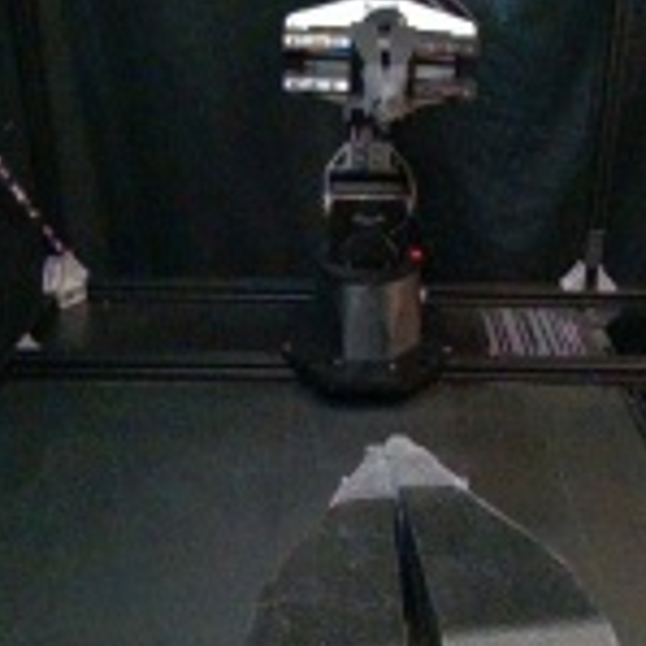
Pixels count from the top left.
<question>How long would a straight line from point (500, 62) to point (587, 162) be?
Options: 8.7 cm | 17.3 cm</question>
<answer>17.3 cm</answer>
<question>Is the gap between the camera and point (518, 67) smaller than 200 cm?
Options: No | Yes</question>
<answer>Yes</answer>
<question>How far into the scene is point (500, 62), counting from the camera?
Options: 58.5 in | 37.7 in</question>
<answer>37.7 in</answer>
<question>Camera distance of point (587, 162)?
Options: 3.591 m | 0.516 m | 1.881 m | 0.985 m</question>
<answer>0.985 m</answer>
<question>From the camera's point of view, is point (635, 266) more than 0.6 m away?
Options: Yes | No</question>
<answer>Yes</answer>
